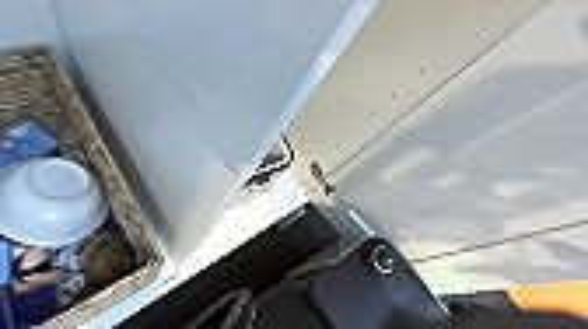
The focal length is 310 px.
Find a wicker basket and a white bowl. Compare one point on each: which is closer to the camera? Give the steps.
Wicker basket: pixel (40, 99), depth ≈ 66.0 cm
White bowl: pixel (54, 208), depth ≈ 53.9 cm
Comparison: 53.9 < 66.0
Closer to the camera: white bowl
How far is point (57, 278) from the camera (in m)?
0.56
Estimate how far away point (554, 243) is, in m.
0.51
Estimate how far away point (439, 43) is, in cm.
47.3
